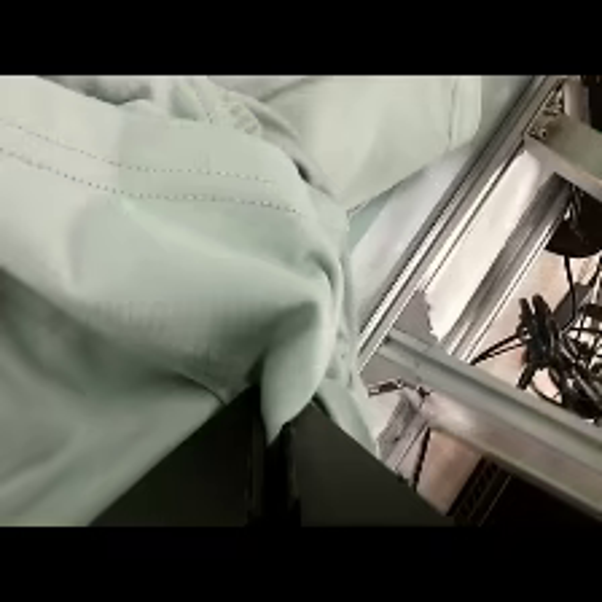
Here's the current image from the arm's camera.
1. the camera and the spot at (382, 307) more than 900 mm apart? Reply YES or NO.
NO
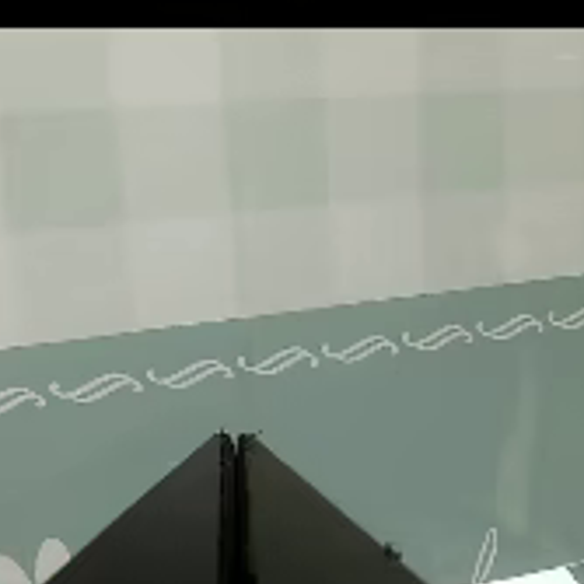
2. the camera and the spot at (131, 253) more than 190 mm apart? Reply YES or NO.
YES
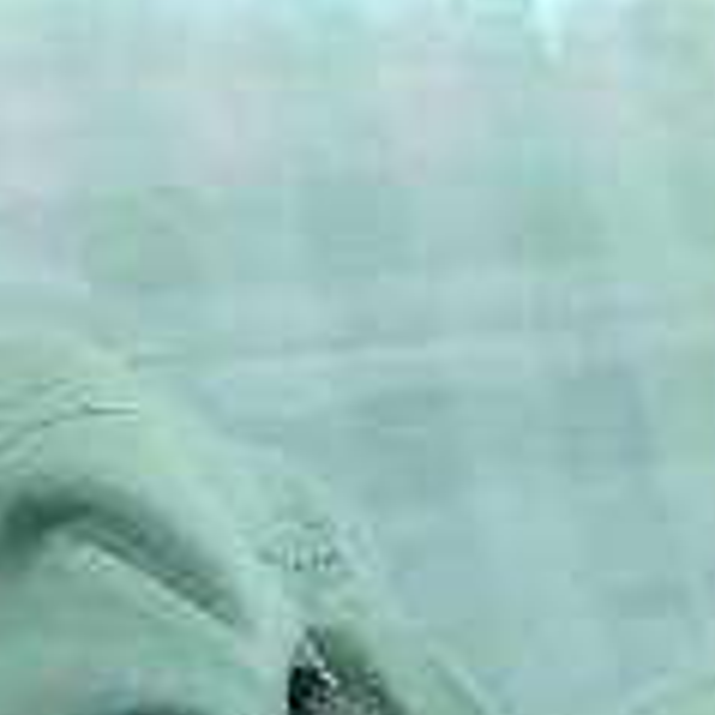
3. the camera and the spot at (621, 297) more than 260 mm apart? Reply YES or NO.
YES
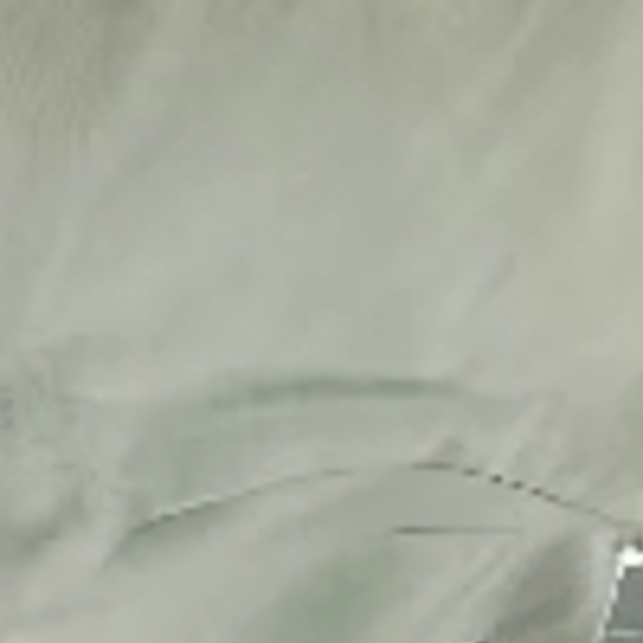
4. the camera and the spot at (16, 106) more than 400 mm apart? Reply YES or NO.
NO
